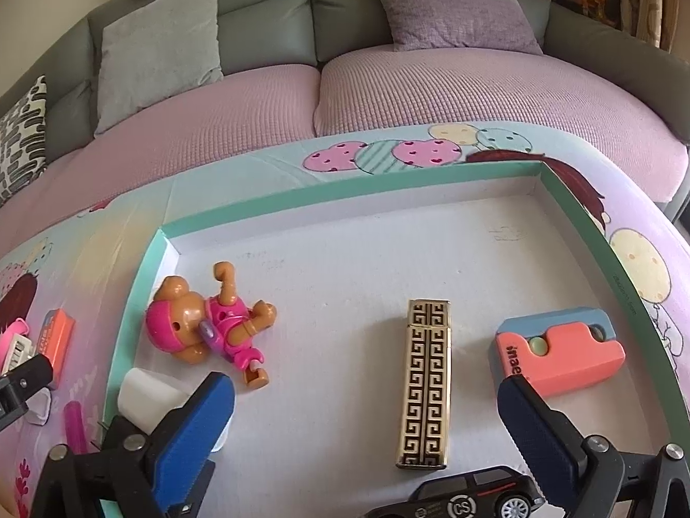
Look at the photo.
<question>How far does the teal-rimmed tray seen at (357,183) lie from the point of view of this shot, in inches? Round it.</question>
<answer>about 8in</answer>
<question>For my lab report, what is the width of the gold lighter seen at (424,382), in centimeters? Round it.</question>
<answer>about 2cm</answer>
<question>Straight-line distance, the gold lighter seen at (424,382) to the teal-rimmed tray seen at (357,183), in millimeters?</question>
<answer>about 132mm</answer>
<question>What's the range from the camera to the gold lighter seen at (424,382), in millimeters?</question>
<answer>about 130mm</answer>
